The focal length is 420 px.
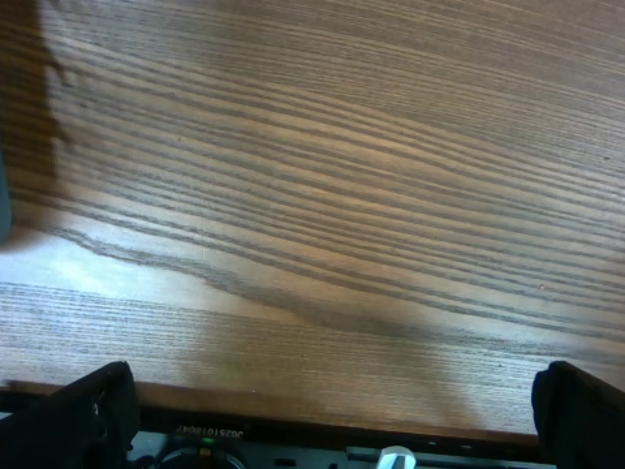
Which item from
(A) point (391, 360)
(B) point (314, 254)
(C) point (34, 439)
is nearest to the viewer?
(C) point (34, 439)

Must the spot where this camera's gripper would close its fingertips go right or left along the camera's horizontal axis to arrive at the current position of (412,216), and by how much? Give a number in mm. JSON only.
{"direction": "right", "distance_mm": 60}

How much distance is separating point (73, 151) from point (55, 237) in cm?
5.7

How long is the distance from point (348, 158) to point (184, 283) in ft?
0.44

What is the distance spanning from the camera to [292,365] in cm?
30.7

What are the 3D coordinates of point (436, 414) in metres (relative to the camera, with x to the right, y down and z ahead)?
(0.099, 0.143, 0.327)

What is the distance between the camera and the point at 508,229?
27.9 centimetres

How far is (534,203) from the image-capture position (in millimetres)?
273

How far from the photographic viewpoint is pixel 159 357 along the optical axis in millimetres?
302

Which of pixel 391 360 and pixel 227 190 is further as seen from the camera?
pixel 391 360

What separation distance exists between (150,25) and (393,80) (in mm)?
138

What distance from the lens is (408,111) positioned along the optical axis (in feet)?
0.83

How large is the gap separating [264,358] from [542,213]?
0.714ft

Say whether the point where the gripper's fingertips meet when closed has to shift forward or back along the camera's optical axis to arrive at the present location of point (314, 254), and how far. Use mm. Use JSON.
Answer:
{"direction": "forward", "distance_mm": 185}

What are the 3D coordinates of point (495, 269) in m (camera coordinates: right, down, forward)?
(0.129, 0.024, 0.288)

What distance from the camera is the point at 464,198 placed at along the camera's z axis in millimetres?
271

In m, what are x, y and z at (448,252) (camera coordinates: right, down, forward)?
(0.093, 0.012, 0.282)

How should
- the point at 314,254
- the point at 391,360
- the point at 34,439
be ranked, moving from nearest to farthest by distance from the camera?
the point at 34,439 → the point at 314,254 → the point at 391,360

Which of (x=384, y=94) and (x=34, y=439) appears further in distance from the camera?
(x=384, y=94)

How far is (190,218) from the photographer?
27.0cm

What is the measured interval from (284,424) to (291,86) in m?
0.24

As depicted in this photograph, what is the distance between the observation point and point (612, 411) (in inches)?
2.75

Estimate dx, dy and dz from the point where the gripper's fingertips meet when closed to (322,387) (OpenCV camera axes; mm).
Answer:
(2, 80, 219)

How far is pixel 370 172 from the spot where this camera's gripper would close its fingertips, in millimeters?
187

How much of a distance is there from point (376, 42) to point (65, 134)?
0.613ft

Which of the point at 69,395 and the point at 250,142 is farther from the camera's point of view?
the point at 250,142

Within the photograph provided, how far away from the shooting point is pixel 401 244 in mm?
280
